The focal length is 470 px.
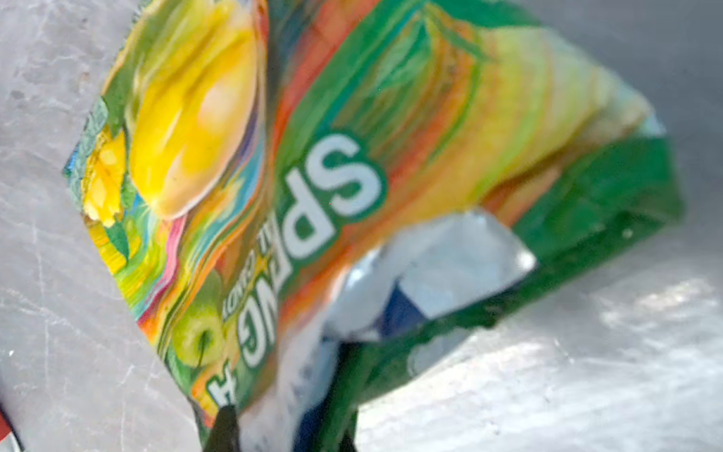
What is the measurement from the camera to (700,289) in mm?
121

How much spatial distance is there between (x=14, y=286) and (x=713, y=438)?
0.777 feet

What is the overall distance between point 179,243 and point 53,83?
0.319ft

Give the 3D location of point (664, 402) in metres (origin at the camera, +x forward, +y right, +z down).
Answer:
(0.130, 0.068, 0.037)

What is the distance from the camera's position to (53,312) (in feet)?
0.610

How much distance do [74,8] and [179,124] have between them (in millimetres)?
82

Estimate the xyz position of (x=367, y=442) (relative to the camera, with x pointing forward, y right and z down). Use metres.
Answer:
(0.157, -0.001, 0.061)

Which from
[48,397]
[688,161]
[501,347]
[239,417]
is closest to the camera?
[239,417]

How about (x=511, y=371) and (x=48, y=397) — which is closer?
(x=511, y=371)

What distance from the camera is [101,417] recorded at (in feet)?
0.631

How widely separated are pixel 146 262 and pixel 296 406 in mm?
79

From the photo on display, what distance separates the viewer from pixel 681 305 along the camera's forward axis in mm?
123

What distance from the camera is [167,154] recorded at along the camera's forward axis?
112 millimetres

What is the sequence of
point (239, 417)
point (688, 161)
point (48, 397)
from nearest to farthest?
point (239, 417) → point (688, 161) → point (48, 397)

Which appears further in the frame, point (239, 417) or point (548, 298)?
point (548, 298)

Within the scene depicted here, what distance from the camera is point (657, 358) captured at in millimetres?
128

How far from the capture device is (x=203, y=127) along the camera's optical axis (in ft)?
0.337

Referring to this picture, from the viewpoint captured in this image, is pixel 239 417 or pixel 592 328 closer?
pixel 239 417

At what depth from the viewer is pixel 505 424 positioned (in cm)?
14.3

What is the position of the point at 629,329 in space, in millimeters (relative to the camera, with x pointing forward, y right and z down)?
(128, 60, 21)

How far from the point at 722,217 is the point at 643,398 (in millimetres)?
44

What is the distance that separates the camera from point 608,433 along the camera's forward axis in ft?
0.446
